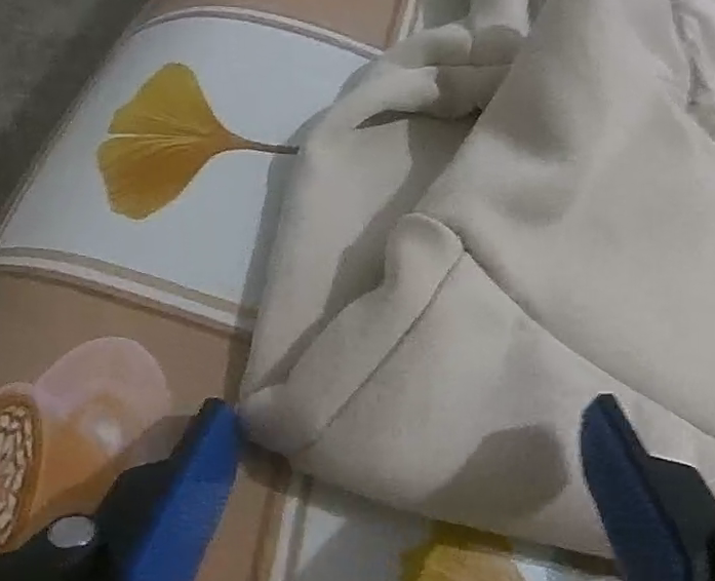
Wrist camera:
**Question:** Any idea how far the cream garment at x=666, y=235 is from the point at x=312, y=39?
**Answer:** Approximately 11.9 cm.

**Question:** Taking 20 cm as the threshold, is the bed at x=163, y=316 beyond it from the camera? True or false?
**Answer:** false

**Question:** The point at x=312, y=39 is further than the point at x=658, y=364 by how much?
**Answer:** The point at x=312, y=39 is farther by 3.4 cm.

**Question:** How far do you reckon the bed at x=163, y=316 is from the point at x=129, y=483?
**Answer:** About 5.3 cm, straight-line.

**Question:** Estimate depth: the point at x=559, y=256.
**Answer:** Maybe 14.6 cm.

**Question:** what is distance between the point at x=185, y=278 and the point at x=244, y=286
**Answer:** Somewhere around 1.4 cm.

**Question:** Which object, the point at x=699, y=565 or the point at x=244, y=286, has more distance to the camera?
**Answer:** That's the point at x=244, y=286.

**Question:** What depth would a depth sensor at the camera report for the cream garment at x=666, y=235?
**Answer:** Its depth is about 15.9 cm.

